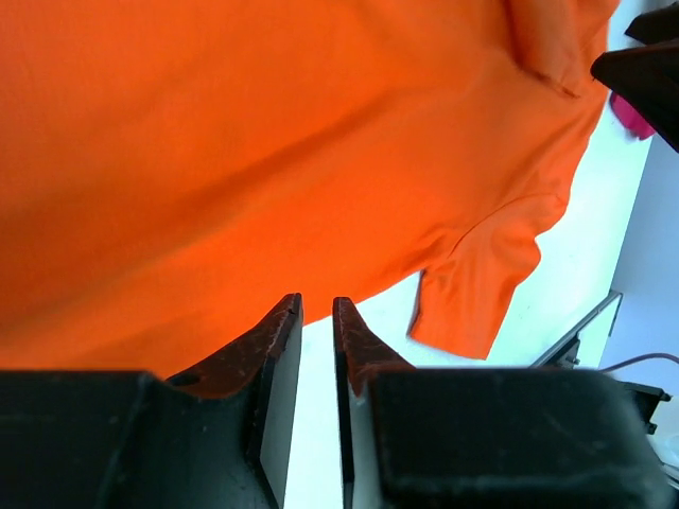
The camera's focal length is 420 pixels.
Camera-wise, the surface at column 616, row 199 or the surface at column 455, row 440, which is closer?

The surface at column 455, row 440

What is the distance between the camera and the surface at column 282, row 268?

22cm

Estimate how far from the lens the surface at column 354, row 72 is.

21cm

